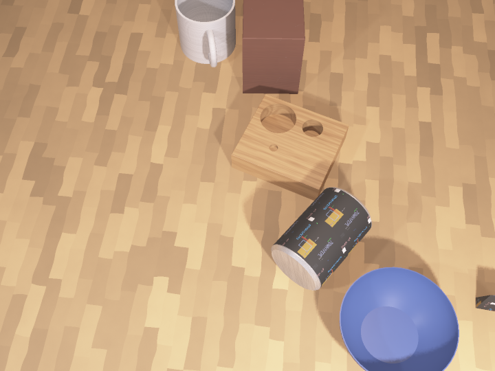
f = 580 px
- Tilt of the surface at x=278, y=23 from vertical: 90 deg
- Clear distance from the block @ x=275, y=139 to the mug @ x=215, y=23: 8.5 centimeters
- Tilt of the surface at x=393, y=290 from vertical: 41 deg
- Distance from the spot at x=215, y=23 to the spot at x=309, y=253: 35.9 centimeters
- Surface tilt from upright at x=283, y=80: 0 deg
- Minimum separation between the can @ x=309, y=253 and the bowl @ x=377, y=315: 2.7 centimeters
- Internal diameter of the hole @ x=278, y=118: 4.9 centimeters
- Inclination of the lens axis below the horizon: 61 deg
